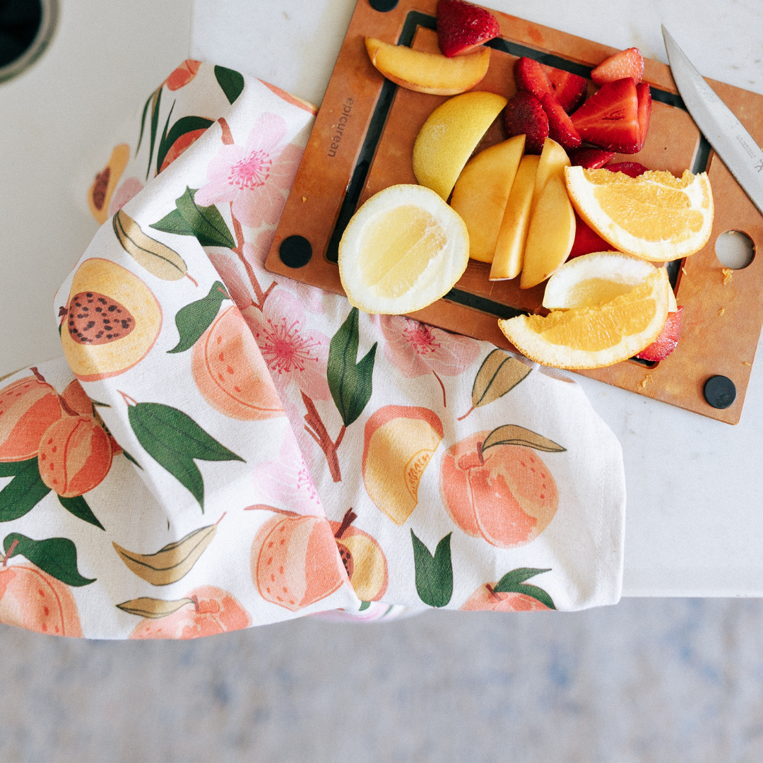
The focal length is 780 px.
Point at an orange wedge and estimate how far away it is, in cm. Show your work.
Pixel: (594, 327)
Endpoints: (518, 349), (666, 307)
Size in pixels = √((666 - 518)² + (349 - 307)²) = 154 px
Real size ≈ 7.0 cm
Depth = focal length · real size / size in pixels = 780 · 7.0 / 154 = 35.5 cm
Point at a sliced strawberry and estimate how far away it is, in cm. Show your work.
Pixel: (611, 117)
Endpoints: (604, 148), (619, 79)
Size in pixels = √((619 - 604)² + (148 - 79)²) = 71 px
Real size ≈ 3.3 cm
Depth = focal length · real size / size in pixels = 780 · 3.3 / 71 = 36.3 cm
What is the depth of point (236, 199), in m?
0.376
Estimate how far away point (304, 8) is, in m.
0.384
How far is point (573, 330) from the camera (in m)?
0.359
